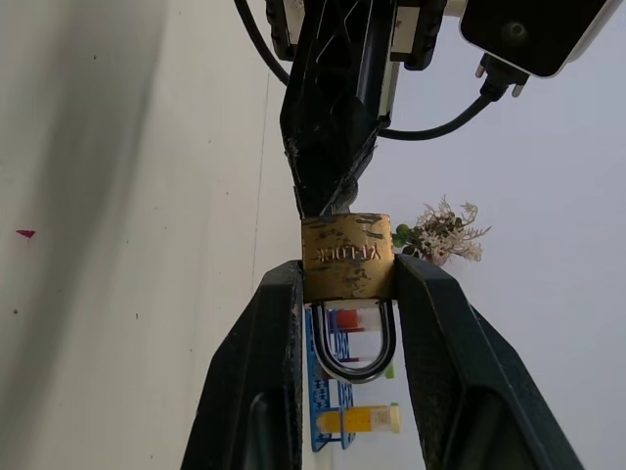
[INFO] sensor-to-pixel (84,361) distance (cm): 14.3
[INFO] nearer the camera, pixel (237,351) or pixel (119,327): pixel (237,351)
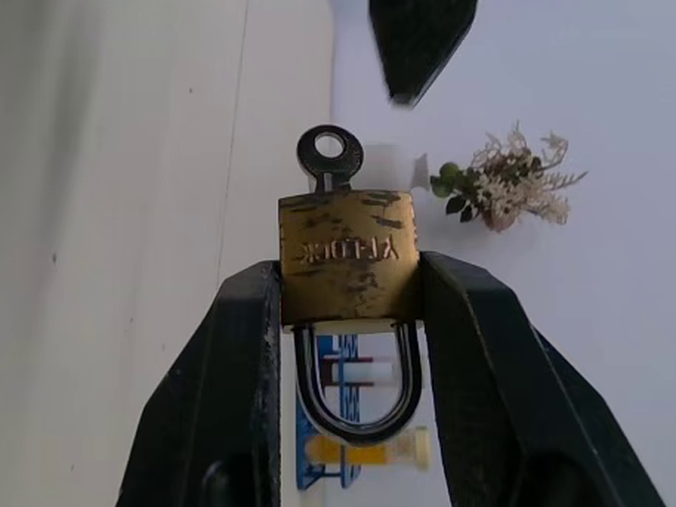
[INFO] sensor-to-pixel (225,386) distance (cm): 6.8
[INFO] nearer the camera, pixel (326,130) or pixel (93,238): pixel (326,130)
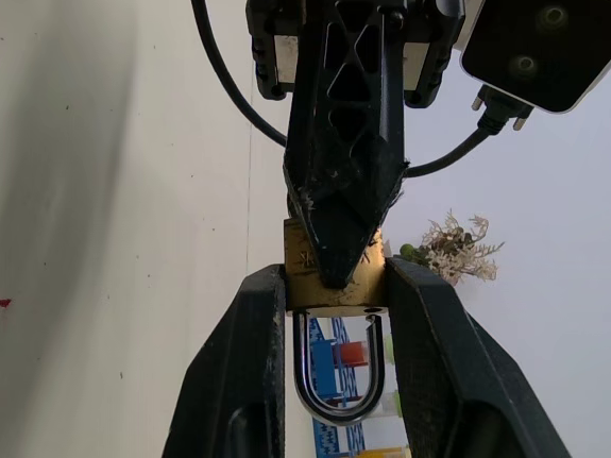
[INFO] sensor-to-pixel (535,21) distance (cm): 13.1
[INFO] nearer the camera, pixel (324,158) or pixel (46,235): pixel (324,158)
